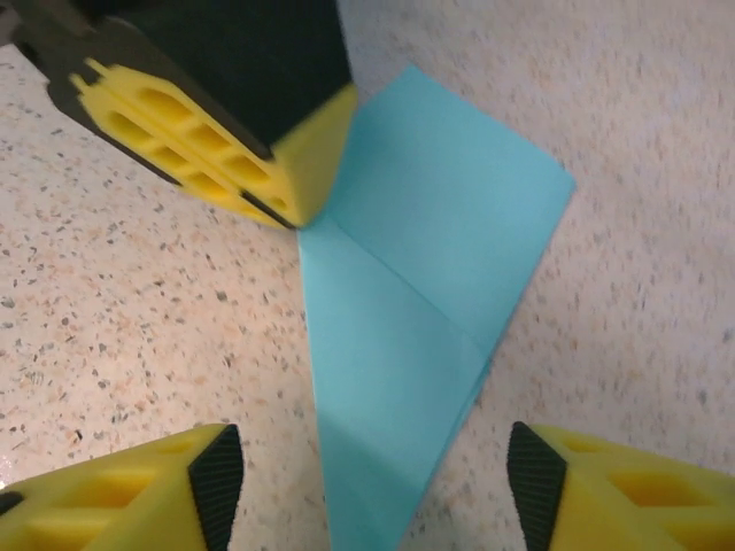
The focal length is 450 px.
> hand lined up w/ the paper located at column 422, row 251 to within 30mm? Return JSON.
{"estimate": true}
> Forward distance along the gripper's pointing direction, fingertips to the paper, in mm? Roughly is fine. Return JSON.
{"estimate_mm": 98}
